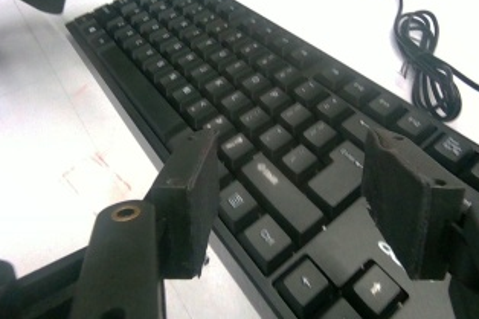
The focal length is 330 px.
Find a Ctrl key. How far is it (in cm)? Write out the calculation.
Location: (266, 241)
Endpoints: (250, 225), (281, 261)
Size in the image = √((281 − 250)² + (261 − 225)²) = 48 px
Real size ≈ 2.0 cm
Distance = focal length × real size ÷ size in the image = 330 × 2.0 ÷ 48 = 13.8 cm
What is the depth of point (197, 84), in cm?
21.7
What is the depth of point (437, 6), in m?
0.290
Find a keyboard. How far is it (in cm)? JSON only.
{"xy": [202, 67], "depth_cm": 22.3}
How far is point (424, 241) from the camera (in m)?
0.071
